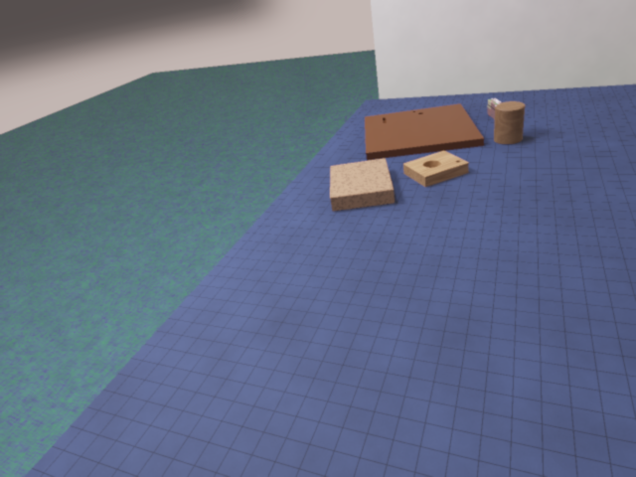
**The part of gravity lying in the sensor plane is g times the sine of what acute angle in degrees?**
59 deg

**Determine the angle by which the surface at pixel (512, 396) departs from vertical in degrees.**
90 deg

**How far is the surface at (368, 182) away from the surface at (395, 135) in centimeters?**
18.5 cm

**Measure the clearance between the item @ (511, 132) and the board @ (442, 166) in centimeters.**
9.0 cm

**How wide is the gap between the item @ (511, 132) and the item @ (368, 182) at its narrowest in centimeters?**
17.3 cm

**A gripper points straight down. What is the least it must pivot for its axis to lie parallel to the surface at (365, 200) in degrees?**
0 deg

